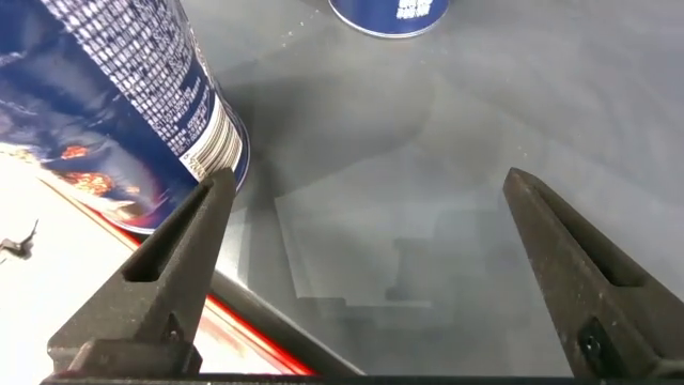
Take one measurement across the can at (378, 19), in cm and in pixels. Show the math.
Real size ≈ 5.0 cm
Endpoints: (342, 19), (438, 19)
Size in pixels = 438 − 342 = 96 px
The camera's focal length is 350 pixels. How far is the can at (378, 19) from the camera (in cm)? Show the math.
Distance from the camera = focal length × real size / size in pixels = 350 × 5.0 / 96 = 18.2 cm
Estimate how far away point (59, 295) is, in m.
0.146
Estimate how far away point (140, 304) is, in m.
0.069
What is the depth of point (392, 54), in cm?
17.7
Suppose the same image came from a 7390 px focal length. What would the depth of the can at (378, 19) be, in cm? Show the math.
Distance from the camera = focal length × real size / size in pixels = 7390 × 5.0 / 96 = 384.9 cm
